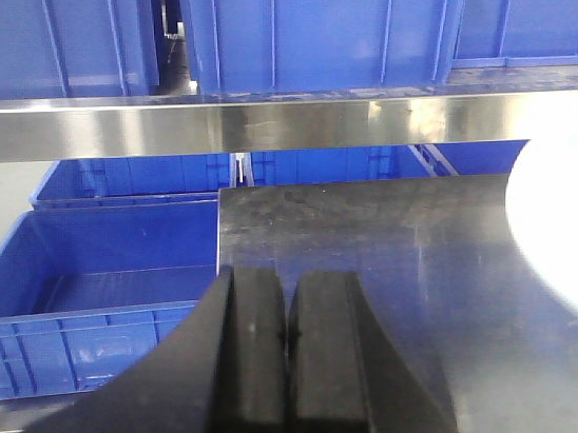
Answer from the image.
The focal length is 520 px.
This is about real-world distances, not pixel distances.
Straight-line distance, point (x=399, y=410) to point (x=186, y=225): 108.5 cm.
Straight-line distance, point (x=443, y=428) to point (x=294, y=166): 115.5 cm.
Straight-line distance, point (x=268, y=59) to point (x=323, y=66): 6.7 cm.
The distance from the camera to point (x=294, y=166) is 121.8 cm.
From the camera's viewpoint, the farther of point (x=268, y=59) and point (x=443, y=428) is point (x=268, y=59).
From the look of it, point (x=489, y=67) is 73.0 cm from the camera.
